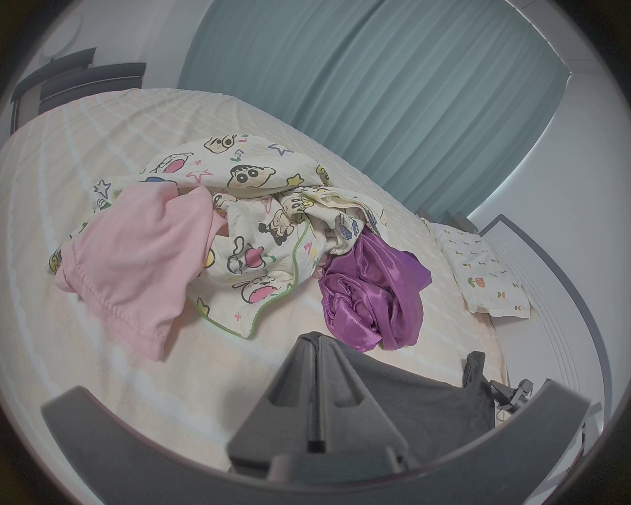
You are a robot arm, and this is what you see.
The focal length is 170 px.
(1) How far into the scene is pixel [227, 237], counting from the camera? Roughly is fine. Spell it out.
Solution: Five inches
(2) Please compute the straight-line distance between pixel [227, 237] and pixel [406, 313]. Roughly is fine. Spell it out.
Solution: Eight inches
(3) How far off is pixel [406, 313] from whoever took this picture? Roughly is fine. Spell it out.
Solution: Seven inches
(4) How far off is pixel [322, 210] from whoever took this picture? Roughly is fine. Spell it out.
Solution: Six inches
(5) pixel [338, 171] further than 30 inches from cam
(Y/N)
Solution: N
